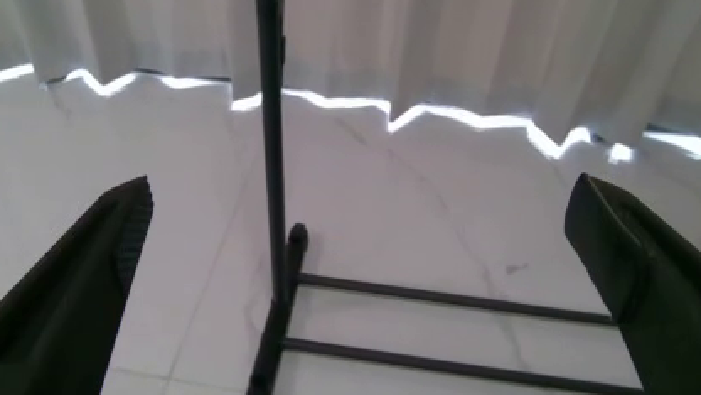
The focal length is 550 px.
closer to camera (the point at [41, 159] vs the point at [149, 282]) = point at [149, 282]
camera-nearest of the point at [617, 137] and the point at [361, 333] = point at [361, 333]
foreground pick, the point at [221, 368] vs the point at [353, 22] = point at [221, 368]
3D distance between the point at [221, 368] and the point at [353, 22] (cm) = 86
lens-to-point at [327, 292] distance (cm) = 102
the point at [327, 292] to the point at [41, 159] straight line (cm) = 75
